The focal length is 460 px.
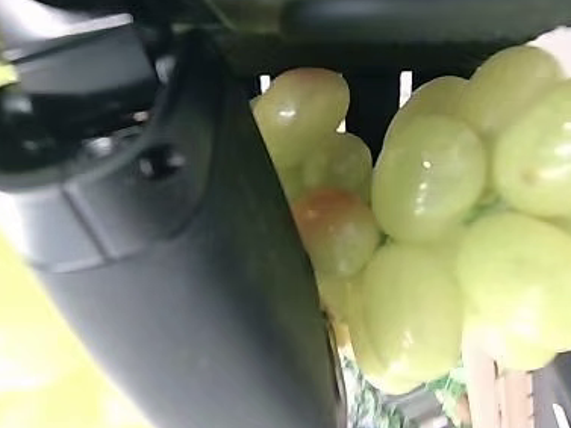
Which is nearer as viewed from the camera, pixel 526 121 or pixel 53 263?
pixel 53 263

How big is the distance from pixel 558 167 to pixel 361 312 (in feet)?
0.14

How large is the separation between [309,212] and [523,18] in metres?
0.05

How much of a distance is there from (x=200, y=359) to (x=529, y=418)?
1021mm

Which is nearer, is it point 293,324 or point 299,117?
point 293,324

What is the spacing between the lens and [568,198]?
0.247ft

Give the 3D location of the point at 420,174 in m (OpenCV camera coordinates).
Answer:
(0.024, -0.007, 0.081)

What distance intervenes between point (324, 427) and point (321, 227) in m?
0.04

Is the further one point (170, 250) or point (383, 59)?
point (383, 59)

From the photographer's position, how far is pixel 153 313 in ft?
0.19

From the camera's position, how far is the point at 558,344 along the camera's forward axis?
0.07 m

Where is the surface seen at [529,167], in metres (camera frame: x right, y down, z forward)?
(0.041, -0.008, 0.075)

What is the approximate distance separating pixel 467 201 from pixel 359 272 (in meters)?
0.03

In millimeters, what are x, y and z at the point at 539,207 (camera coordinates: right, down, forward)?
(44, -1, 78)

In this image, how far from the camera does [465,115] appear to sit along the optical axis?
0.277 ft

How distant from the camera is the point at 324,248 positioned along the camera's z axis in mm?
88

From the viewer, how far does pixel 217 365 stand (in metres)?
0.06

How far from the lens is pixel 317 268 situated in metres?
0.09

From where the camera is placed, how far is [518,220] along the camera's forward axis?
8.0 centimetres

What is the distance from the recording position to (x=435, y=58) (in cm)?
9.2

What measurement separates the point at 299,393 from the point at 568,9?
6.6 cm
